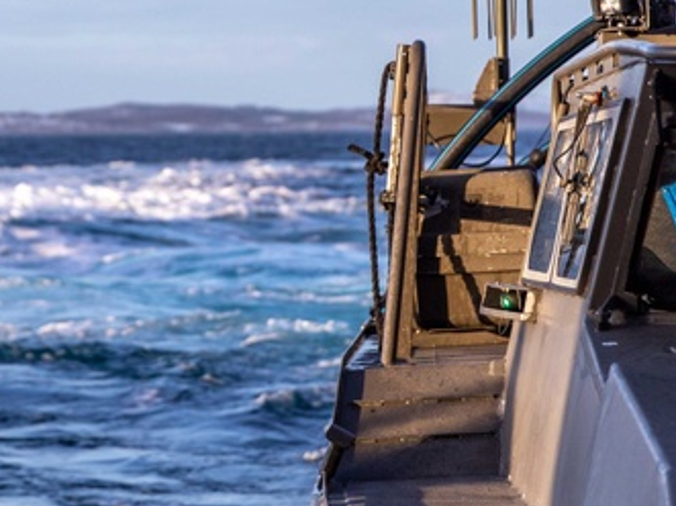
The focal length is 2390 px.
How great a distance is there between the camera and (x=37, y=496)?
14602 millimetres

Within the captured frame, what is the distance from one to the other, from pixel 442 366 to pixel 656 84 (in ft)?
5.82

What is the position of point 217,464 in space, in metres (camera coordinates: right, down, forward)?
(-0.81, 1.41, 16.01)

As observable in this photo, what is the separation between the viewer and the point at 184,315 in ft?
89.8

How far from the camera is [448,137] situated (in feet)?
31.7

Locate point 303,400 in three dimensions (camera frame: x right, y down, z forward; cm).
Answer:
(-28, 116, 1886)

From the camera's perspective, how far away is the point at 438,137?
31.4 ft

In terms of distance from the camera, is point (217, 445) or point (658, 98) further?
point (217, 445)

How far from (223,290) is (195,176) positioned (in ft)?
131

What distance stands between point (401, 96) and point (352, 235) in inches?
1353

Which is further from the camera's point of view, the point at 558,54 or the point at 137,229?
the point at 137,229

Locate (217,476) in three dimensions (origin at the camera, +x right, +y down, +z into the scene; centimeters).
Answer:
(-78, 144, 1547)

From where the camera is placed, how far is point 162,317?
27.2 meters

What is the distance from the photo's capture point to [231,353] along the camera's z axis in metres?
22.7

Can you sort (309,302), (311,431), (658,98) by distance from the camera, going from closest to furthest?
(658,98), (311,431), (309,302)

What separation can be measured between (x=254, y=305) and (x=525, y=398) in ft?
72.8

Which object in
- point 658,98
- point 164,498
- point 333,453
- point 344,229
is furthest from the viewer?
point 344,229

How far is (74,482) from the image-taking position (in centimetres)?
1522

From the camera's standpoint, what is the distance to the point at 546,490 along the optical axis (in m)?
5.79

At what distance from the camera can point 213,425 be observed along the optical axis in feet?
58.9

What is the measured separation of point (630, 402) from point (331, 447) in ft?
6.37

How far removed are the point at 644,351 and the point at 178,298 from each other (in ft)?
81.0

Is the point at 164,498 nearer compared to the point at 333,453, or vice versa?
the point at 333,453
